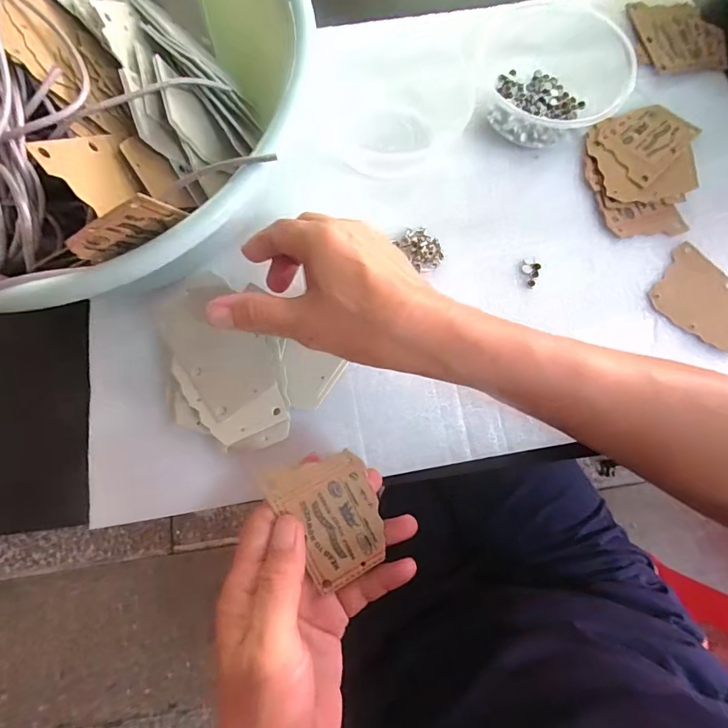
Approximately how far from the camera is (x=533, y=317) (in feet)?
1.02

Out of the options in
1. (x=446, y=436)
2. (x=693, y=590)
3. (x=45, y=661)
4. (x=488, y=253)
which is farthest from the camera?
(x=45, y=661)

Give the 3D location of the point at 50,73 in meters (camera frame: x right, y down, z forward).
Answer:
(-0.175, -0.163, 0.250)

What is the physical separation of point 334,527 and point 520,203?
266 mm

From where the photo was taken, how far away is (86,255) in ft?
0.72

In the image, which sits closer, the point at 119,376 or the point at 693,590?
the point at 119,376

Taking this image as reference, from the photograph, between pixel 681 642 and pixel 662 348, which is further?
pixel 681 642

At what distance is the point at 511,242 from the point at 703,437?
0.18m

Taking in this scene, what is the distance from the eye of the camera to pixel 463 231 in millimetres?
332

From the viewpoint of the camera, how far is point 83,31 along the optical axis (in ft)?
0.93

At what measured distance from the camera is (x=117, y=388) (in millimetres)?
307

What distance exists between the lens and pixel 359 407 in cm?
29.8

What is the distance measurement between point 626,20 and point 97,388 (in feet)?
1.70

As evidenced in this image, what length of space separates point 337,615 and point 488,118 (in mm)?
363

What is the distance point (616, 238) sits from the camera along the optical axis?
0.33 metres

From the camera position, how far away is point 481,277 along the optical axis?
0.32m

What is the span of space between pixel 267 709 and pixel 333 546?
0.08 m

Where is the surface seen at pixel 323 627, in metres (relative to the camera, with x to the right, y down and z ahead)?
(-0.023, 0.149, 0.256)

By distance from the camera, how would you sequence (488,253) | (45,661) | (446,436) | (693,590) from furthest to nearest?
(45,661) > (693,590) > (488,253) > (446,436)

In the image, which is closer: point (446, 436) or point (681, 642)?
point (446, 436)

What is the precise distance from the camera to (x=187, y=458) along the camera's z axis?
0.964 feet

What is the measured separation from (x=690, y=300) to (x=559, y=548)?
0.25 meters

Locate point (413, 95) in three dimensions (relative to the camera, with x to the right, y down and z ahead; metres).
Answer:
(0.039, -0.216, 0.354)
